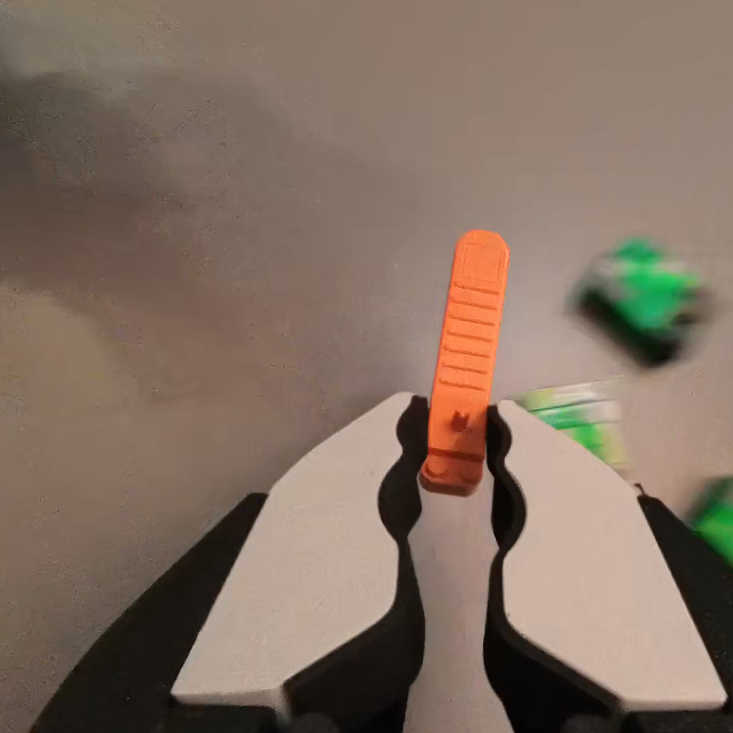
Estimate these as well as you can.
Judging from the image, how far is the table at <351, 144> from the surface at <448, 369>? Estimated: 134 millimeters.
distance from the orange brick separator at <469, 354> to the surface at <468, 246>? Just about 30 millimeters.
Taking depth into account, what's the distance between the surface at <309, 572> and the surface at <367, 379>? That's roughly 126 millimeters.
How much is the distance from the surface at <507, 163> to the surface at <729, 24>? ~168 millimeters
